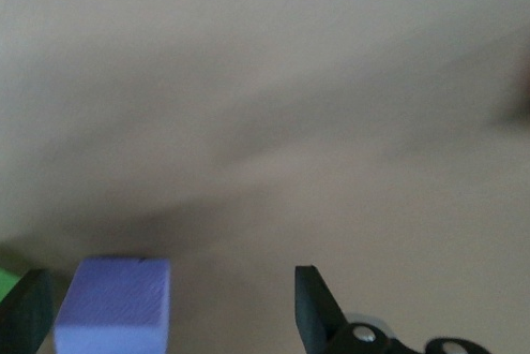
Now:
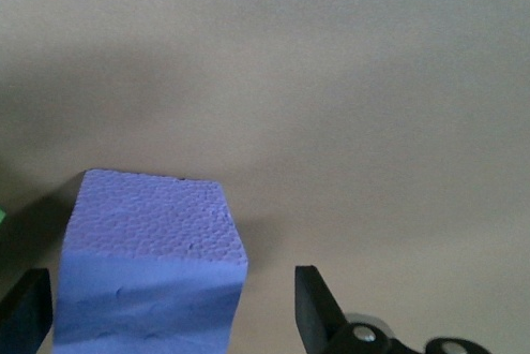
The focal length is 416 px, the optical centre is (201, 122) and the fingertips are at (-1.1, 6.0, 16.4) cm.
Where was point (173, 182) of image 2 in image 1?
[135, 264]
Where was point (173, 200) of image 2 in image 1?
[130, 279]
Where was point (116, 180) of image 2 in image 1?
[97, 267]
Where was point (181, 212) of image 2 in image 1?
[132, 290]
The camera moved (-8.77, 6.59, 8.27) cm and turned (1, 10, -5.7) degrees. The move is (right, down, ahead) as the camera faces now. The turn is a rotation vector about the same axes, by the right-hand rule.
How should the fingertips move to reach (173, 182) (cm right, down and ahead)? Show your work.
Match in image 1: (135, 264)
Lens distortion: small
With the camera's turn undone = (135, 264) rotated by (-1, -10, 5.7) degrees = (42, 268)
Disparity in x = 42 - 173 = -131 px
Pixels from centre = 42 - 201 = -159 px
Depth = (focal length × move right - pixels from centre × move ahead) / disparity = (416 × (-8.77) - (-159) × 8.27) / (-131) = (-3648.32 - (-1314.93)) / (-131) = -2333.39 / (-131) = 17.8 cm
Right of the camera = (x - centre x) × depth / focal length = (173 - 201) × 17.8 / 416 = -1.2 cm
Down from the camera = (y - centre y) × depth / focal length = (182 - 122) × 17.8 / 416 = 2.6 cm
From the fingertips = (right, down, depth) - fingertips = (-1.2, 2.6, 17.8) - (-1.1, 6.0, 16.4) = (-0.1, -3.4, 1.4) cm
Would closing now pinch that exact spot? no
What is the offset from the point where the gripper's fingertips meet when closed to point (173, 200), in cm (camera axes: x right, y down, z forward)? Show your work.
Match in image 1: (130, 279)
Lens distortion: small
With the camera's turn undone = (130, 279) rotated by (-1, -10, 5.7) degrees = (35, 284)
Disparity in x = 35 - 173 = -138 px
Pixels from centre = 35 - 201 = -166 px
Depth = (focal length × move right - pixels from centre × move ahead) / disparity = (416 × (-8.77) - (-166) × 8.27) / (-138) = (-3648.32 - (-1372.82)) / (-138) = -2275.5 / (-138) = 16.5 cm
Right of the camera = (x - centre x) × depth / focal length = (173 - 201) × 16.5 / 416 = -1.1 cm
Down from the camera = (y - centre y) × depth / focal length = (200 - 122) × 16.5 / 416 = 3.1 cm
From the fingertips = (right, down, depth) - fingertips = (-1.1, 3.1, 16.5) - (-1.1, 6.0, 16.4) = (0.0, -2.9, 0.1) cm
Would closing now pinch that exact spot? no
